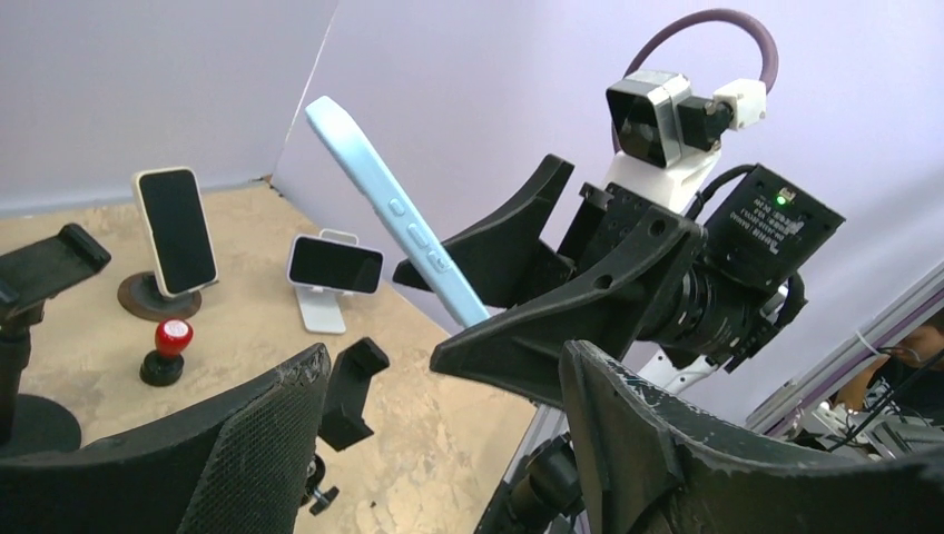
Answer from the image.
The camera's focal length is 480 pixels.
which is longer irl, the phone near (168, 199) or the red-topped knob near (175, 330)
phone
If the phone near (168, 199) were slid to the red-topped knob near (175, 330), which way would it move in the image, down or up?
down
